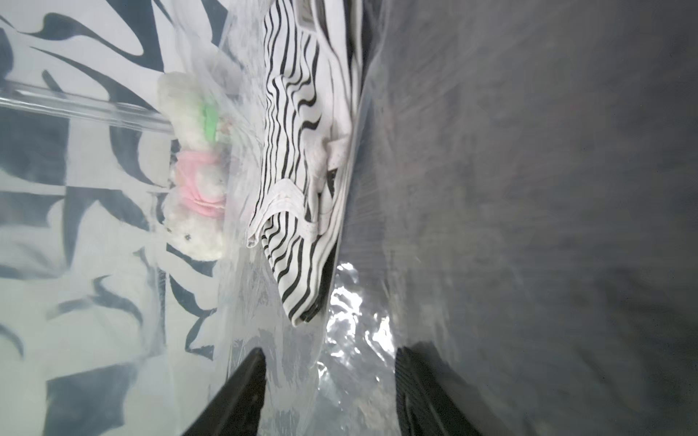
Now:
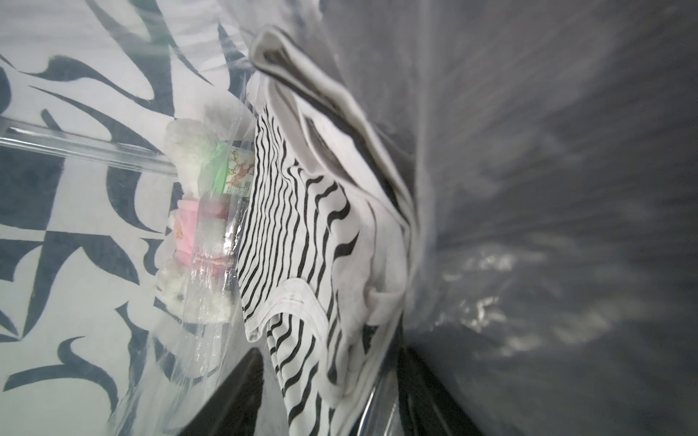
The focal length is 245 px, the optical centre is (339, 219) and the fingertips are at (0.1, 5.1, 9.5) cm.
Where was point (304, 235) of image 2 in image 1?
[285, 141]
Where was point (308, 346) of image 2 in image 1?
[293, 229]
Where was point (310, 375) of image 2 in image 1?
[292, 245]
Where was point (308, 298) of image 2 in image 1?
[290, 189]
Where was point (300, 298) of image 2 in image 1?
[284, 194]
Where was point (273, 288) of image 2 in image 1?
[264, 198]
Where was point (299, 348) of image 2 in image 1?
[286, 237]
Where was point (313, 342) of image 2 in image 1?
[296, 223]
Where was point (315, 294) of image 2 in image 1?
[294, 182]
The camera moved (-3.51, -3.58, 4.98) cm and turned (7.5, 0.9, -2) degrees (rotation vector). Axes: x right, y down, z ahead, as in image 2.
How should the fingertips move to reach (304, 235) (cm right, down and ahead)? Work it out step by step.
Match in image 1: (285, 141)
Lens distortion: small, but non-square pixels can throw off triangulation
Depth: about 15.2 cm
Right of the camera = (x - centre x) * depth / focal length = (304 - 339) * 15.2 / 245 = -2.2 cm
Down from the camera = (y - centre y) * depth / focal length = (235 - 219) * 15.2 / 245 = 1.0 cm
Offset = (right, down, depth) - fingertips = (-2.2, 1.0, 15.2) - (0.1, 5.1, 9.5) = (-2.3, -4.1, 5.7) cm
If I closed now, would that point be between the fingertips? no
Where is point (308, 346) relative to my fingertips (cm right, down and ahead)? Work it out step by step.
Match in image 1: (293, 229)
Lens distortion: small, but non-square pixels can throw off triangulation
Depth: about 13.8 cm
Right of the camera: about -1.8 cm
Down from the camera: about 6.7 cm
Offset = (right, down, depth) - fingertips = (-1.8, 6.7, 13.8) - (0.1, 5.1, 9.5) = (-1.9, 1.6, 4.3) cm
If I closed now, would that point be between the fingertips? no
